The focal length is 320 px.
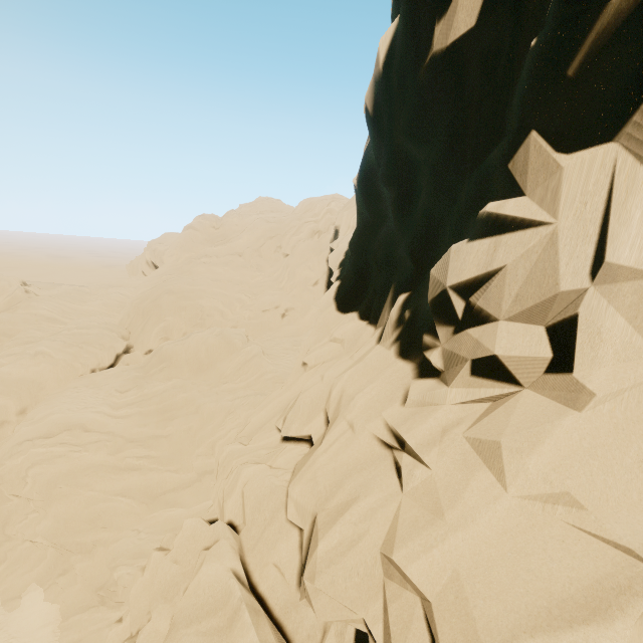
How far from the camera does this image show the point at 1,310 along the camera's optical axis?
32719mm

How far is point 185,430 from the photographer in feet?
73.2

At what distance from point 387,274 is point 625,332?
6092mm

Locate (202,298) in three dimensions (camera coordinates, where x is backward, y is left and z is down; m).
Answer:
(-32.34, 11.98, -2.27)

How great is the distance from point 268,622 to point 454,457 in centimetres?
417

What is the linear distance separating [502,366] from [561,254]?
1580 mm

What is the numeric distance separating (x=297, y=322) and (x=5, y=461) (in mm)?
24295

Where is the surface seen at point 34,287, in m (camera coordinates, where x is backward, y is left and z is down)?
(-36.88, 32.90, -3.86)

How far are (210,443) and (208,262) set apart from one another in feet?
72.8

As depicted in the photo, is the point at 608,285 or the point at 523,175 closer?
the point at 608,285

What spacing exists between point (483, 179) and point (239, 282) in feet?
109

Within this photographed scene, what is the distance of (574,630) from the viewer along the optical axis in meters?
2.85

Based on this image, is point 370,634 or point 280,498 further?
point 280,498

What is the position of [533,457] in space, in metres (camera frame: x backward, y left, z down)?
(-3.76, -2.48, 1.59)

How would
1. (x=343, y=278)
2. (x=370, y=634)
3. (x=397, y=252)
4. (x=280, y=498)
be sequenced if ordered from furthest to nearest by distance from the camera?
1. (x=343, y=278)
2. (x=397, y=252)
3. (x=280, y=498)
4. (x=370, y=634)

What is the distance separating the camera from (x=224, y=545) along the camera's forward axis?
633 centimetres

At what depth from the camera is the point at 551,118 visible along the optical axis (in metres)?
3.61

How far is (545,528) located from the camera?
11.6 feet

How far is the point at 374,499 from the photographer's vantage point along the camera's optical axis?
189 inches

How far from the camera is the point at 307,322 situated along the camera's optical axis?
3475 cm

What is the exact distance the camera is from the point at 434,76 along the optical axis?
17.0ft

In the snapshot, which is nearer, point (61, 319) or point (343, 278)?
point (343, 278)

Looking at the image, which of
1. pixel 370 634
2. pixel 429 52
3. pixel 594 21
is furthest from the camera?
pixel 429 52
